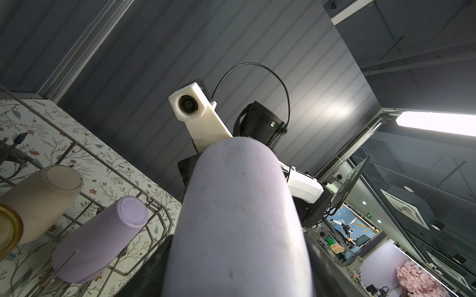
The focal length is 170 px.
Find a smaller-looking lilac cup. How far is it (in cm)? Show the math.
Position in the image: (100, 239)
Endpoints: (87, 222), (114, 257)
Size in pixels = √((114 − 87)² + (257 − 222)²) = 44 px
Actual size ≈ 7.2 cm
Distance = focal length × actual size ÷ size in pixels = 170 × 7.2 ÷ 44 = 27.8 cm
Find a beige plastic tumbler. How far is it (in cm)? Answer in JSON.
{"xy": [40, 198], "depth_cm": 23.8}
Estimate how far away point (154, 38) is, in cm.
60.2
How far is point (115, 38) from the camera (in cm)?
58.8
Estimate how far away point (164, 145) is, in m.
0.696
